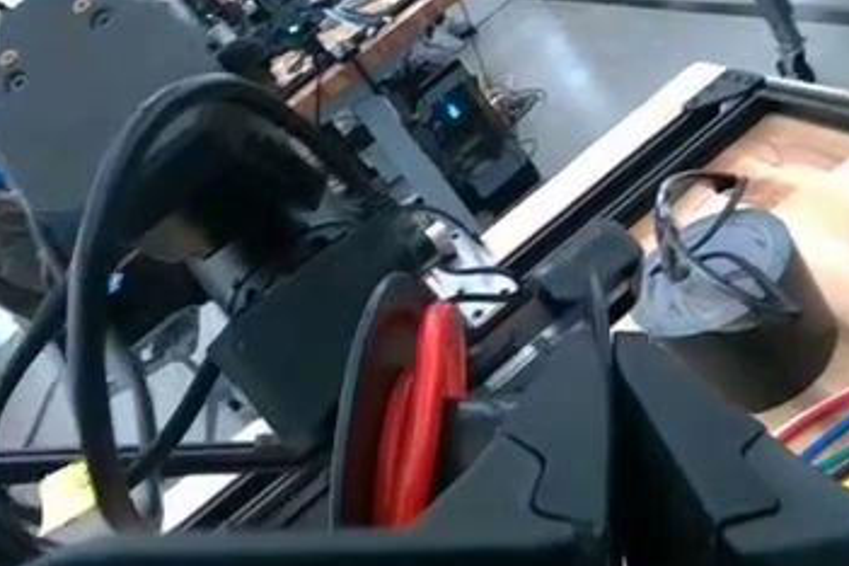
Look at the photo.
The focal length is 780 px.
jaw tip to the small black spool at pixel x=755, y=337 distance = 334 mm
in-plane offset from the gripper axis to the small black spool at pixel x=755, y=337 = 111 mm to the right, 146 mm down
